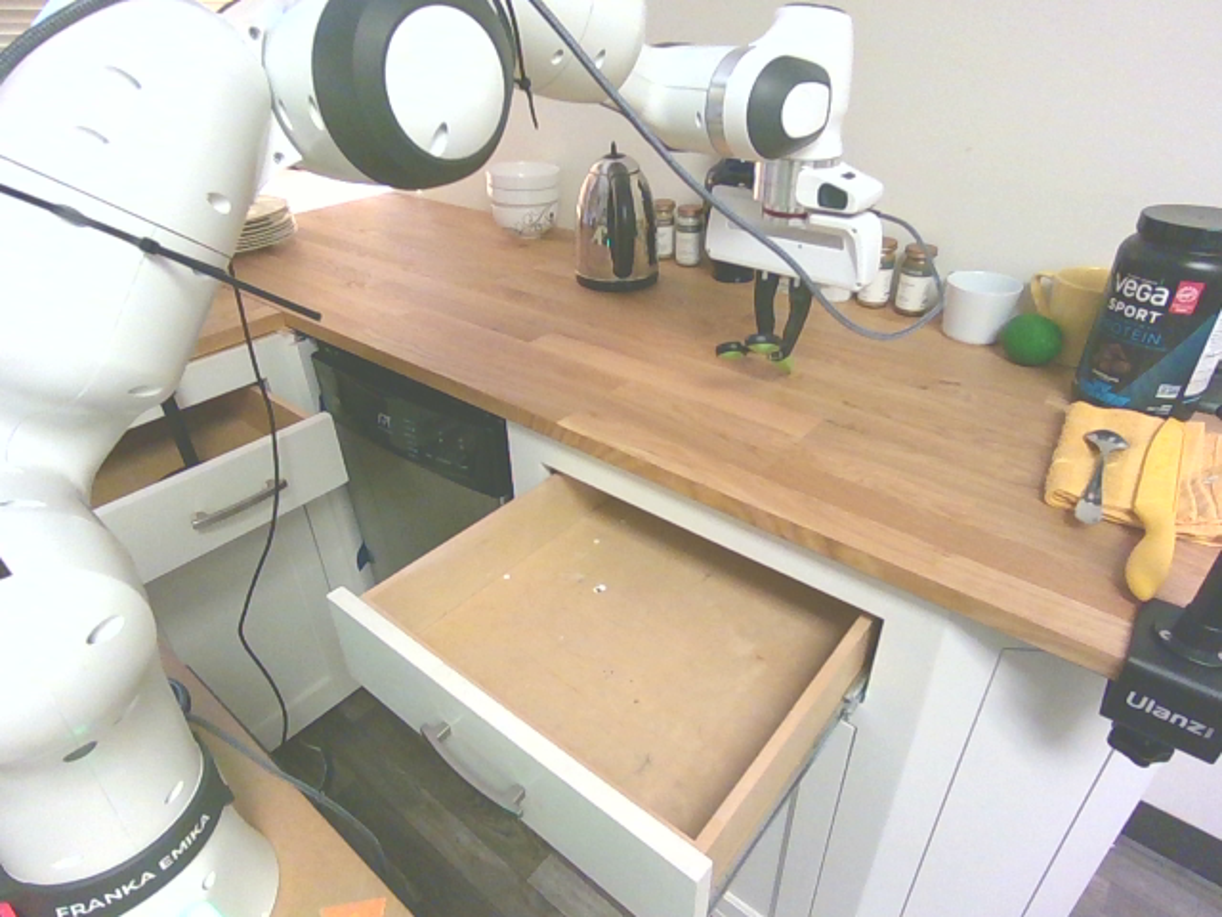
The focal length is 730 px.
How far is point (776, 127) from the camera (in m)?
0.63
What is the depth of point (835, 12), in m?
0.66
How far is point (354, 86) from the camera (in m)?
0.33
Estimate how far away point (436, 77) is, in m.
0.34
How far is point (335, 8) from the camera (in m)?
0.33
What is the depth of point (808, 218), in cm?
75.4
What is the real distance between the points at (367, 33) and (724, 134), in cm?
40.4
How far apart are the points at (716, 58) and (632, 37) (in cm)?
19.9
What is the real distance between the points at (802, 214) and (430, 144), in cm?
49.9
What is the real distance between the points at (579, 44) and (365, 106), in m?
0.19
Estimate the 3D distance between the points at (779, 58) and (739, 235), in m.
0.22
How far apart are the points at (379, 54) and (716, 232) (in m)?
0.56
